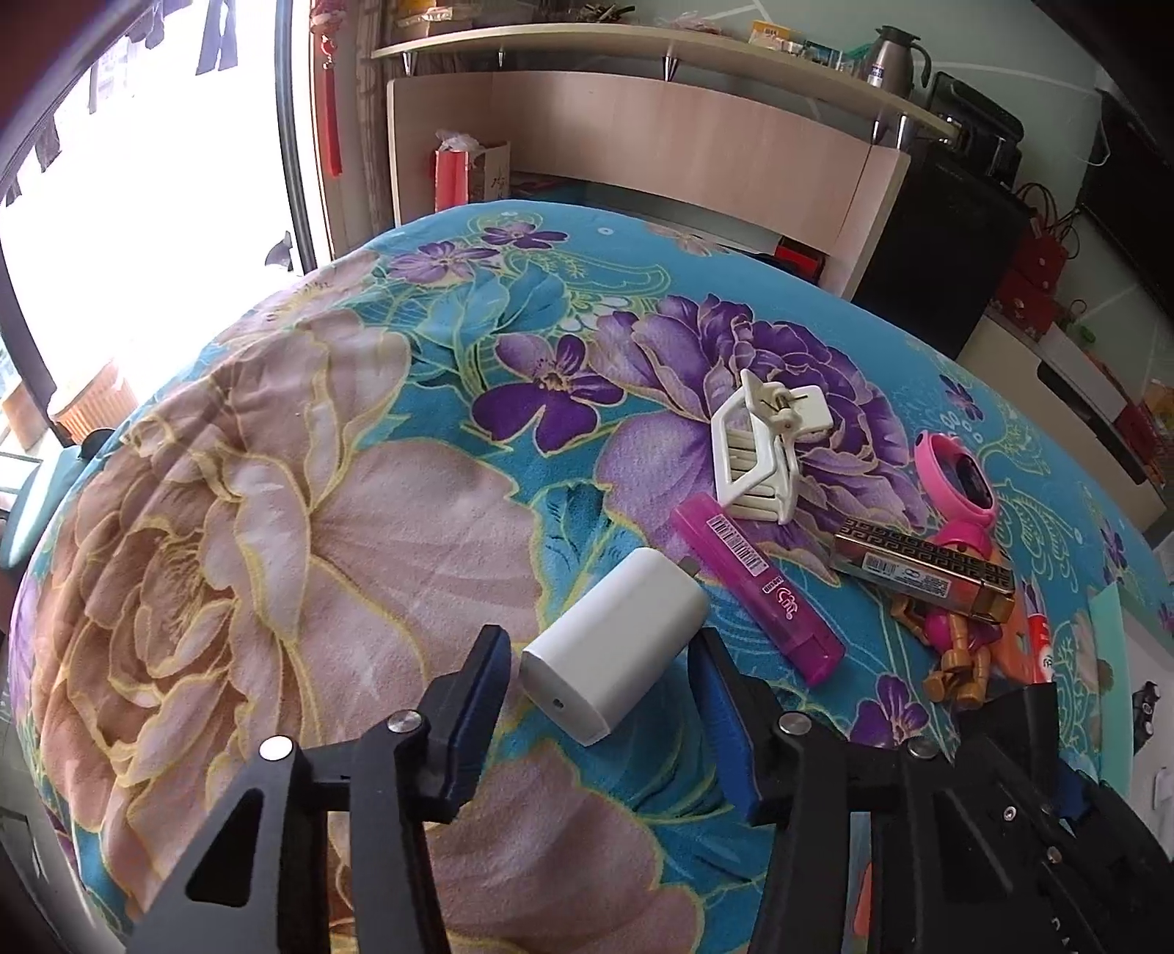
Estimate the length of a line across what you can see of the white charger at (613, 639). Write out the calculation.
True span: about 2.6 cm
Edge pixels: (576, 602), (655, 681)
Span in the image = sqrt((655 - 576)^2 + (681 - 602)^2) = 112 px
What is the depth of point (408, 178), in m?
0.928
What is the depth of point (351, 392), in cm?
17.3
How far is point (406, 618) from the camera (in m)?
0.129
